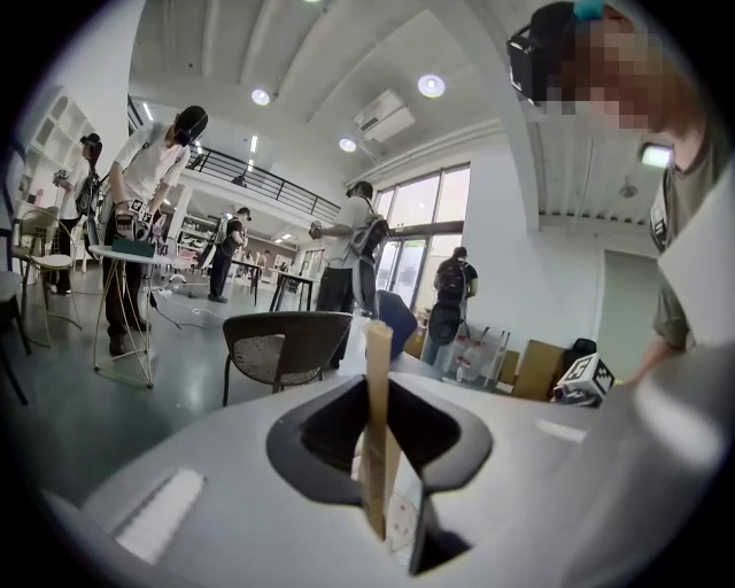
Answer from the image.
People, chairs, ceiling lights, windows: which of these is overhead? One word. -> Lights
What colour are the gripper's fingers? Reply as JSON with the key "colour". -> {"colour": "black"}
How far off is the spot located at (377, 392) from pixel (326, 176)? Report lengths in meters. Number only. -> 6.53
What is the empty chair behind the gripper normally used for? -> It is normally used for sitting on.
